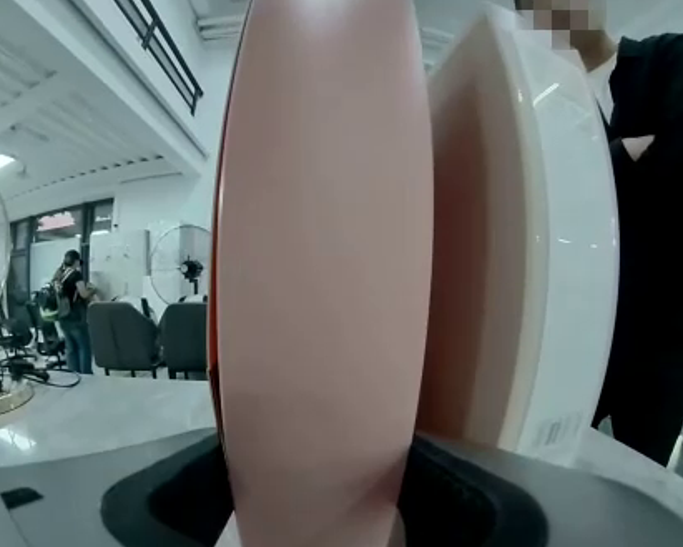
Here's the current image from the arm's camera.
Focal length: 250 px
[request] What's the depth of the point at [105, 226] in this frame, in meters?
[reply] 2.929 meters
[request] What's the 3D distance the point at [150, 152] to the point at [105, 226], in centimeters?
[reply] 146.8 centimeters
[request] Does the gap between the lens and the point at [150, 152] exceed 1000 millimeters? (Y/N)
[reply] Y
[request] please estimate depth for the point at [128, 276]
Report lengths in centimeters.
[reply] 235.3 centimeters
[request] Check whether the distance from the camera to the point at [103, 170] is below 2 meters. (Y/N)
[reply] N
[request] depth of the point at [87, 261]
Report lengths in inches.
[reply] 110.6 inches
